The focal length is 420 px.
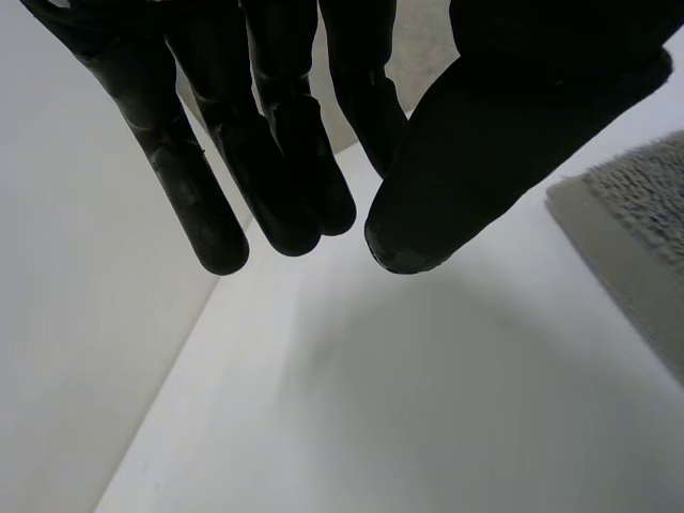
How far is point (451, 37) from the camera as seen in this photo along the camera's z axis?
50.6 cm

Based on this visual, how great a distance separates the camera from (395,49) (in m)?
0.514

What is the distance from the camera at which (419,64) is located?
0.521 m

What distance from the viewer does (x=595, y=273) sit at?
0.517 feet

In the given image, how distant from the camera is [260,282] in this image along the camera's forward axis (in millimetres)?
344

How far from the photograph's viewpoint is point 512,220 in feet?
0.699

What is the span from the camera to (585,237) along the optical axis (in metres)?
0.173

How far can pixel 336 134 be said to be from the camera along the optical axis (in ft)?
1.853
